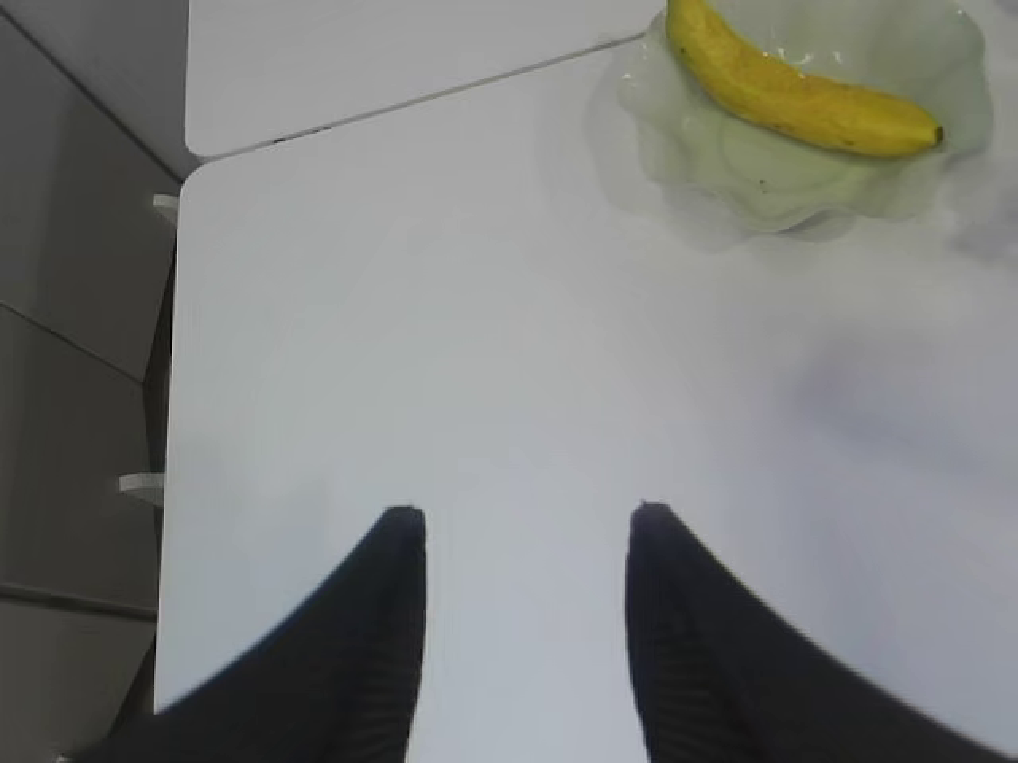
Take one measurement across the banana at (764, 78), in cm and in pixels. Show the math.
Physical span ≈ 17.7 cm
Edge pixels: (666, 30), (914, 153)
Apparent span = √((914 − 666)² + (153 − 30)²) = 277 px
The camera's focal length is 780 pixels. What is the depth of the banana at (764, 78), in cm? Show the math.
Distance = focal length × physical span / apparent span = 780 × 17.7 / 277 = 49.8 cm
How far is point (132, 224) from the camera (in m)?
1.431
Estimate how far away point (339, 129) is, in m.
0.636
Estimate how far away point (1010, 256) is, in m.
0.464
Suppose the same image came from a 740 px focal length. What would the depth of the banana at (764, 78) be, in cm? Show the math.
Distance = focal length × physical span / apparent span = 740 × 17.7 / 277 = 47.3 cm
